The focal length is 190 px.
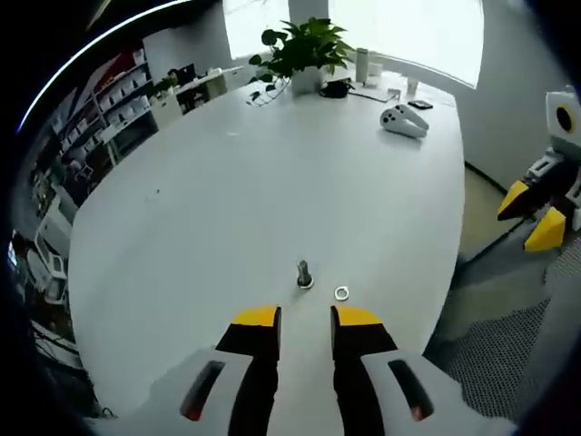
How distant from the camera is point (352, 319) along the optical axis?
0.086m

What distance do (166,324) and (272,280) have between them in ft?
0.589

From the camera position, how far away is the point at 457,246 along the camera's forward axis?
0.772ft

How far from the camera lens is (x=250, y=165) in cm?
38.5

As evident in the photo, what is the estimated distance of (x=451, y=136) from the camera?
1.501 feet

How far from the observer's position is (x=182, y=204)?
335mm

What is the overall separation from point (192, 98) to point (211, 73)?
0.649m

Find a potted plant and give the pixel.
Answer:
(310, 50)

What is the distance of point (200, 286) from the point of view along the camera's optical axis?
9.20 inches

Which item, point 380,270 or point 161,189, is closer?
point 380,270

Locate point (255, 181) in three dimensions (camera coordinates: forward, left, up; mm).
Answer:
(353, 89, 78)

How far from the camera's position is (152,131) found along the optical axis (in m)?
2.688

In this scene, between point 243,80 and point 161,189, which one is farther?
point 243,80

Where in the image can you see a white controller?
[404, 120]

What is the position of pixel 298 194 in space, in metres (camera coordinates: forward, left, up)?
(0.323, 0.007, 0.046)

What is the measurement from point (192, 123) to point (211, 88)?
111.97 inches

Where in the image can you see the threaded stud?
(304,273)

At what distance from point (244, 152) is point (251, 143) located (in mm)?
39

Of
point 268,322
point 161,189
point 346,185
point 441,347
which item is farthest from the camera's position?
point 161,189

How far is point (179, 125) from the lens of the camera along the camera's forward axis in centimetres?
66.2
